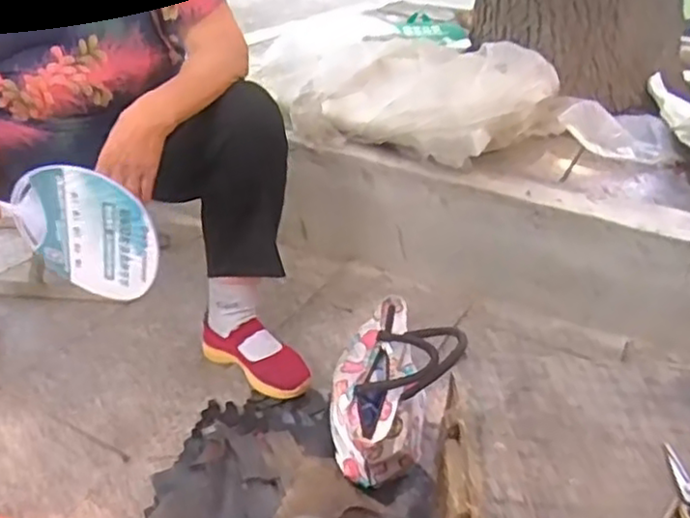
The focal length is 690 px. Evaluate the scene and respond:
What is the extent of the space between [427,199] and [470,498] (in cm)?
69.5

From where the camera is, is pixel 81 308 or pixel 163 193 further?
pixel 81 308

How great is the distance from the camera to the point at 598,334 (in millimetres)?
1214

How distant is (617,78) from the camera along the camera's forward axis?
159.8 cm

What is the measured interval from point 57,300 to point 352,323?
571 millimetres

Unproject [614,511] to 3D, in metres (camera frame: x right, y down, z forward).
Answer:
(0.268, 0.252, 0.686)

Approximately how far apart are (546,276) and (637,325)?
0.562ft

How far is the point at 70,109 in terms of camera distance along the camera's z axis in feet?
3.37

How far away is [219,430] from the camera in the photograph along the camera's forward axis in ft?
3.32

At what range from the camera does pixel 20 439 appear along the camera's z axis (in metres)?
1.03

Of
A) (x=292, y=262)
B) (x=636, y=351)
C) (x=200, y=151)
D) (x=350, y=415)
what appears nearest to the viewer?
(x=350, y=415)

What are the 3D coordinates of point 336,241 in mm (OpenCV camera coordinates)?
(-17, -38, 1460)

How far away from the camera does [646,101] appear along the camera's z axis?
1561 millimetres

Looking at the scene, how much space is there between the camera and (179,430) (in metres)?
1.05

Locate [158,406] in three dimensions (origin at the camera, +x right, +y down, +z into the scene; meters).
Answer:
(-0.298, 0.236, 1.101)

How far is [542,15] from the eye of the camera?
1.61m

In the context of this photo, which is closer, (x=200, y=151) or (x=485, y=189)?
(x=200, y=151)

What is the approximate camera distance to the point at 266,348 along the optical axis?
1126 mm

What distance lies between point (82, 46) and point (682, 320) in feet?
3.42

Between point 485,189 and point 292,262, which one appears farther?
point 292,262

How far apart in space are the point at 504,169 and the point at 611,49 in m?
0.51

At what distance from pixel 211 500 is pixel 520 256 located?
0.68 m

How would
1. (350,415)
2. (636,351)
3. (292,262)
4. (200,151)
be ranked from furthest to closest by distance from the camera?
(292,262) > (636,351) > (200,151) > (350,415)
